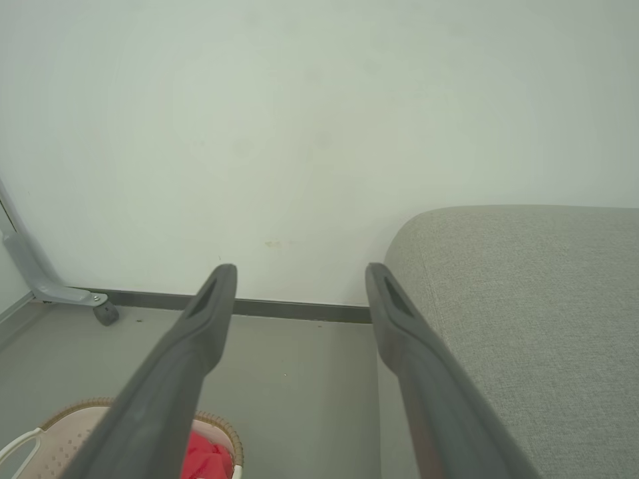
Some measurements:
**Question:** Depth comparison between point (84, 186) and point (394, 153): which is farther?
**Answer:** Point (84, 186).

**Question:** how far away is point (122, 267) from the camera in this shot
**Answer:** About 79.5 cm.

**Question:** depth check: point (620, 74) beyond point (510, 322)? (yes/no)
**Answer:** Yes.

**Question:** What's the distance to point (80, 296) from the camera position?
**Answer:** About 78.6 cm.

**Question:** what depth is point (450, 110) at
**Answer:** About 53.2 cm.

